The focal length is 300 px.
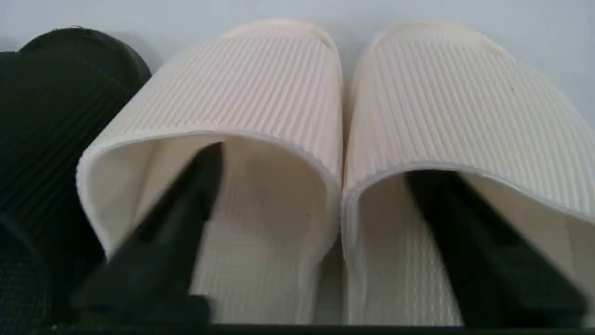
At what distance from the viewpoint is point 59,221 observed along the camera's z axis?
0.106m

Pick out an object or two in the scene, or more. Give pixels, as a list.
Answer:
- cream slippers [269, 102]

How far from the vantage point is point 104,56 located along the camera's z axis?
166mm

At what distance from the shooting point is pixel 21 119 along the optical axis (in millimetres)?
112

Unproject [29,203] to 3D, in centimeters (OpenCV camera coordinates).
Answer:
(-8.8, 1.2, 9.9)

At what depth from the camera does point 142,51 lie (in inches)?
7.15

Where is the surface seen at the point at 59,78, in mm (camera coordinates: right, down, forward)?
(-106, -39, 135)

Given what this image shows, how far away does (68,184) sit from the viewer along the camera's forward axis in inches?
4.41

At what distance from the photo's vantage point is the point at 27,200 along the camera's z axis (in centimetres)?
9.9

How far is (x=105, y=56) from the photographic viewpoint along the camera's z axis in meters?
0.166

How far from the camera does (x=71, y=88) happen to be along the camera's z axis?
5.27 inches
